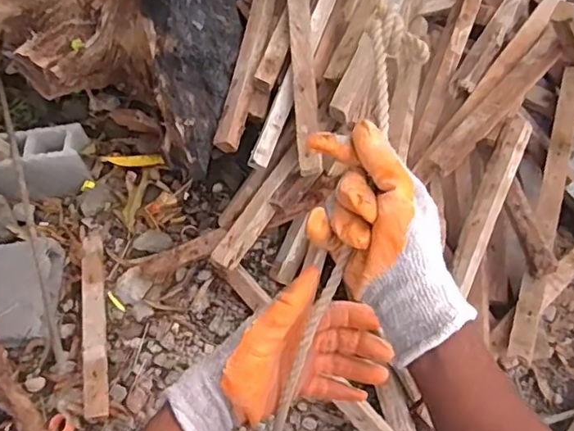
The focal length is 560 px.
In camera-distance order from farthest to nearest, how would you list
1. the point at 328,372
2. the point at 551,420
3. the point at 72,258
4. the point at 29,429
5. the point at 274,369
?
1. the point at 72,258
2. the point at 29,429
3. the point at 551,420
4. the point at 328,372
5. the point at 274,369

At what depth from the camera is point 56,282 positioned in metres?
1.603

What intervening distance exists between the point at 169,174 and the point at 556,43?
3.615 feet

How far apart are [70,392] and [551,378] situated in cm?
117.2

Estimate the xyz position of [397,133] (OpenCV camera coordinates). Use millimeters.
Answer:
(272, -199, 1362)

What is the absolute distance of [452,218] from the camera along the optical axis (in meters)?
1.360

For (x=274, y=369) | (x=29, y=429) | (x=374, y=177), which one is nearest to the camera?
(x=374, y=177)

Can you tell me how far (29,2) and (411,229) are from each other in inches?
58.72

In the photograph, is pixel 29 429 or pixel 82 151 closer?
pixel 29 429

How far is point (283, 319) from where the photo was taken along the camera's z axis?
0.452 meters

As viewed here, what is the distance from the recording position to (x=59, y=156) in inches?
64.60

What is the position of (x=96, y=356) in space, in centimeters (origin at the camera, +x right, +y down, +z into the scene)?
(-47.3, 34.9, 142.0)

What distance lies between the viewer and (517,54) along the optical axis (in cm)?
137.3

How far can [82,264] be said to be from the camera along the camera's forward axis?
1.568 metres

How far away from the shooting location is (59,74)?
148.9 cm

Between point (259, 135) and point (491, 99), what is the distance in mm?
572

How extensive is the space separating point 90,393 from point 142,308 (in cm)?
24.5

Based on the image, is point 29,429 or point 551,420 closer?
point 551,420

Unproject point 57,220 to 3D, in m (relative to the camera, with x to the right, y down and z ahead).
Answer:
(-0.687, 0.013, 1.709)

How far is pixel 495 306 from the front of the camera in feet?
4.320

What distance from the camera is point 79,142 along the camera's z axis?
1.689 m

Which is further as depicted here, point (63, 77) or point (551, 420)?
point (63, 77)

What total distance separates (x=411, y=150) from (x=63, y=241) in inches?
40.22
